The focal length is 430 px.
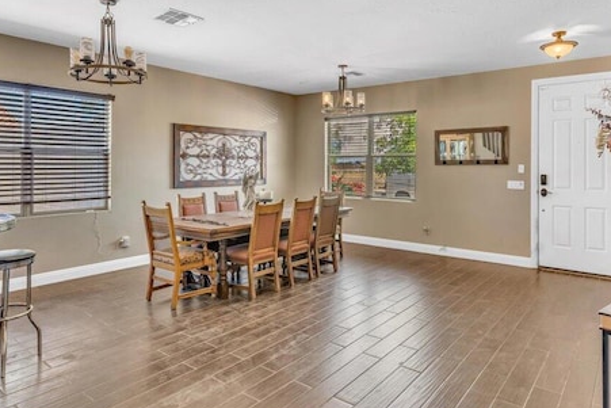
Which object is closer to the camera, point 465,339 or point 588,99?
point 465,339

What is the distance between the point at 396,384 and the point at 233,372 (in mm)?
998

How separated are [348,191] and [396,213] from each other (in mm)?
944

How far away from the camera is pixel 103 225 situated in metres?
5.17

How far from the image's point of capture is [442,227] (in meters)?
6.17

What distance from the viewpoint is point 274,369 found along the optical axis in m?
2.81

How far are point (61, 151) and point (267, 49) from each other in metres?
2.56

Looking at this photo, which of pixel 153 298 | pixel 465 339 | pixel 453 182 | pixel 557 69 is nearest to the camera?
pixel 465 339

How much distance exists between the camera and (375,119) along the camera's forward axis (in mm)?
6834

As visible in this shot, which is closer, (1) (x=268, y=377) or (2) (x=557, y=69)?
(1) (x=268, y=377)

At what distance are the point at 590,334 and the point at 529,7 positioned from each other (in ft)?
8.57

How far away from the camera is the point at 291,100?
7.60 meters

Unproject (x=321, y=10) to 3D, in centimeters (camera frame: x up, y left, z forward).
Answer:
(161, -14, 346)

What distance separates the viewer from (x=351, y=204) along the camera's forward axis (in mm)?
7139

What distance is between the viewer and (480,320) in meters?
3.65

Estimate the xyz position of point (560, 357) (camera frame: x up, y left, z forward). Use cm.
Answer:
(-103, -173, 297)

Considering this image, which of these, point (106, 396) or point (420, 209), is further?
point (420, 209)

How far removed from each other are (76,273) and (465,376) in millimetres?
4207

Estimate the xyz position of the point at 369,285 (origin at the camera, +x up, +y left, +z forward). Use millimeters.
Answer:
(-864, -689, 4691)

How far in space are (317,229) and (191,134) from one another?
7.85 feet

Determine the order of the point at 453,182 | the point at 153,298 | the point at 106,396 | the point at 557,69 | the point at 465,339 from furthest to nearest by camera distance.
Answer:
the point at 453,182 > the point at 557,69 > the point at 153,298 > the point at 465,339 > the point at 106,396

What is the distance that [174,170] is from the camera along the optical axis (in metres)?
5.87

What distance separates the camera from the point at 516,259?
554 cm
